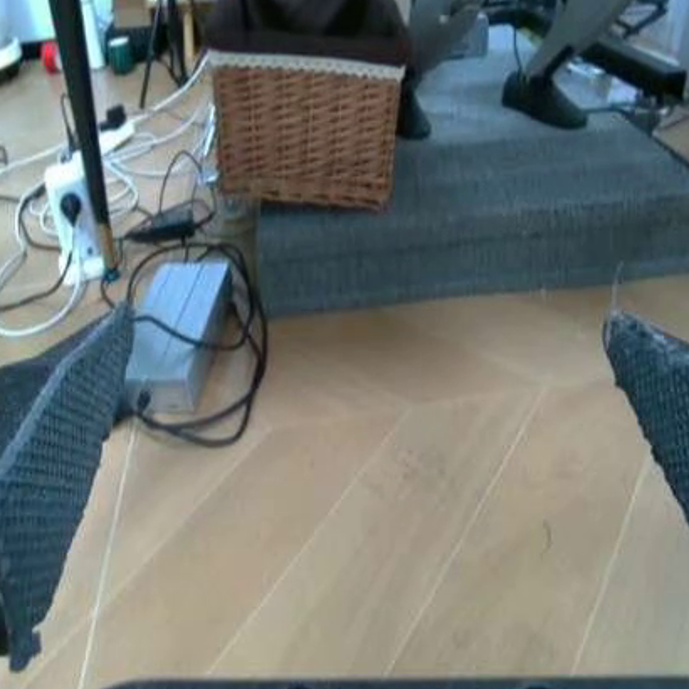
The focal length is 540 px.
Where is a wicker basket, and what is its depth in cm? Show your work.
Position in the image: (305, 121)
Edge pixels: (218, 123), (394, 137)
Span in pixels = sqrt((394 - 218)^2 + (137 - 123)^2) = 177 px
Actual span: about 28.2 cm
Distance from the camera = focal length * actual span / span in pixels = 540 * 28.2 / 177 = 86.0 cm
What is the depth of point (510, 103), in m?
1.216
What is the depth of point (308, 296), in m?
0.924
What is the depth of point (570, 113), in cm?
111.3
